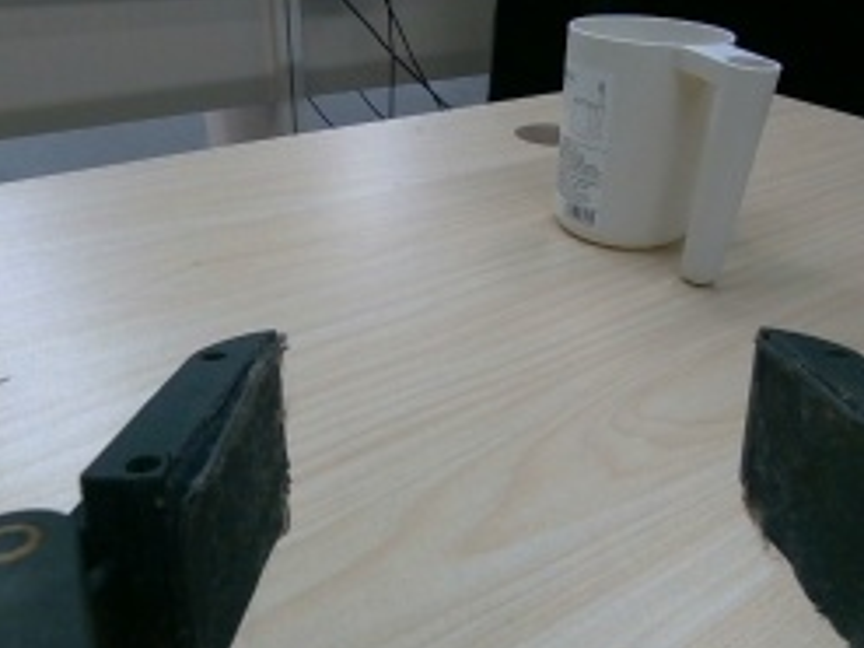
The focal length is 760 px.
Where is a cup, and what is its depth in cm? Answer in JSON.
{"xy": [666, 92], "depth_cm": 32.5}
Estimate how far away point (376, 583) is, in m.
0.20
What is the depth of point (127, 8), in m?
1.42
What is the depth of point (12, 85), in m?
1.38
